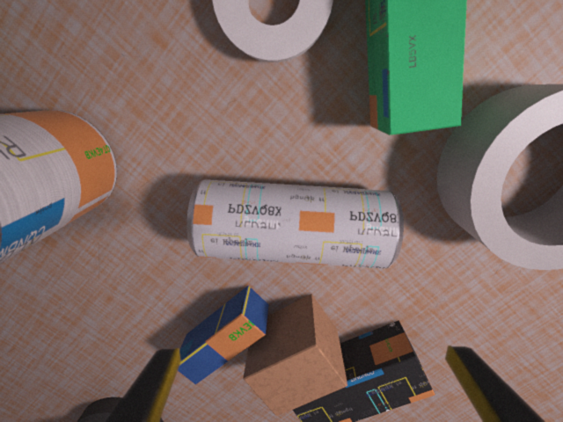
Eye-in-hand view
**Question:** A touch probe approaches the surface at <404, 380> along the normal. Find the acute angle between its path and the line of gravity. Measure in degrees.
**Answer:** 0

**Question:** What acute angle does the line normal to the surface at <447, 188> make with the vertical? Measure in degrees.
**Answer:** 90

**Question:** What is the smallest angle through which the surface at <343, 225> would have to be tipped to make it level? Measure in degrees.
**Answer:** 25

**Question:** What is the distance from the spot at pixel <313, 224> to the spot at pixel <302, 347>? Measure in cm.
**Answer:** 9.0

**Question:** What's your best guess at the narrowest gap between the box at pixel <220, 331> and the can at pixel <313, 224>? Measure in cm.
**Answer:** 4.2

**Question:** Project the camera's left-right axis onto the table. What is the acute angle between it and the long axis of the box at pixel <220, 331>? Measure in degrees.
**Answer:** 42

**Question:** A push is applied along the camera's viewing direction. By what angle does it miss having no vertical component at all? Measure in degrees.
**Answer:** 69

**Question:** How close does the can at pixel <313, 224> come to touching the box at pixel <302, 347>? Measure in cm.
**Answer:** 4.7

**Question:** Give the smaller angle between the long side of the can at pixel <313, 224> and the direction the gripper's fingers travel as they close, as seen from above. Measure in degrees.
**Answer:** 3

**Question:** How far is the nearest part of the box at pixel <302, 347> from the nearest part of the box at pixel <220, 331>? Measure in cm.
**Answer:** 0.6

